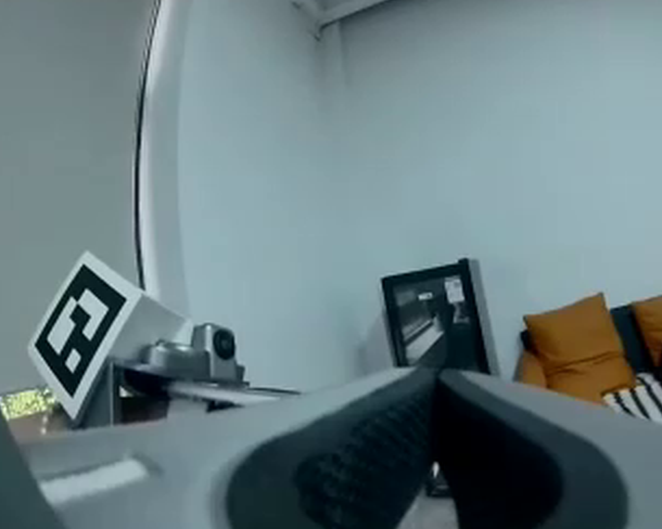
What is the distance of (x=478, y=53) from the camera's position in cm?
145.4

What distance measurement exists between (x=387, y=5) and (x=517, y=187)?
148.9 centimetres

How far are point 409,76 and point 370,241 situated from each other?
998mm

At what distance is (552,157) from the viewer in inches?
51.46

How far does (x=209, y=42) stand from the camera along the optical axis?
1136 millimetres

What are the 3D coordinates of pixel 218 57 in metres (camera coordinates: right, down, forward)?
(-0.492, -0.783, 1.178)

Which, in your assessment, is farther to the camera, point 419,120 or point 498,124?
point 419,120

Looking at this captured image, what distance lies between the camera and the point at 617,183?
114.6 cm

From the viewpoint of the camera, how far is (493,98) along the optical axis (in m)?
1.435

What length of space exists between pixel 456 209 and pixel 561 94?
33.29 inches

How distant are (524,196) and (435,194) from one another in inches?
18.57

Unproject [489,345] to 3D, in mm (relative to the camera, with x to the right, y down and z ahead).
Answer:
(654, 372, 1297)

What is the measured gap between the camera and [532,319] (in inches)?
51.95

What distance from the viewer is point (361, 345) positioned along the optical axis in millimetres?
1873

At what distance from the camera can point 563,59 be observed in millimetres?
1213

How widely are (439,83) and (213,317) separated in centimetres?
158.9

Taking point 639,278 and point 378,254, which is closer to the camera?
point 639,278

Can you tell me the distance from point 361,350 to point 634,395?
1.354m

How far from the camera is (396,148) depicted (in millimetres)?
1741

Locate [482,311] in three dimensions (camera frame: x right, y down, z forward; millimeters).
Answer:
(651, 225, 1347)

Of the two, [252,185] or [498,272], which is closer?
[252,185]
